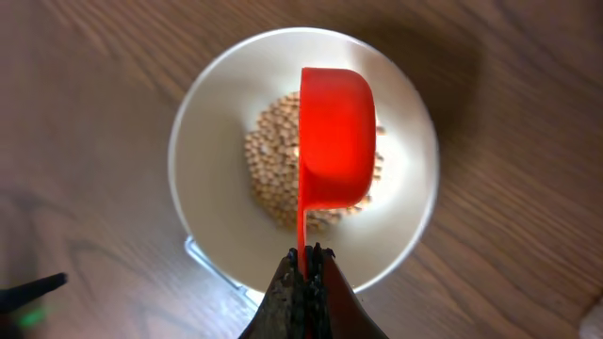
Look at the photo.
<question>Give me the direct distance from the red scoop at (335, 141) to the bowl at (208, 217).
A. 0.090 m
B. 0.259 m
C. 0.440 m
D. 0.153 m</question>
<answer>D</answer>
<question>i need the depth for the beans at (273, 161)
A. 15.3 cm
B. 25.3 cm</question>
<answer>B</answer>
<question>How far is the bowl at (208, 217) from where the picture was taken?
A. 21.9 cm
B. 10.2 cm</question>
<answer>A</answer>
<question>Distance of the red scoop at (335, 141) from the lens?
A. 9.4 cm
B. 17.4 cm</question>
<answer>A</answer>
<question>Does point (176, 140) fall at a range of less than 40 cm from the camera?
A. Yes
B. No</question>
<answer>A</answer>
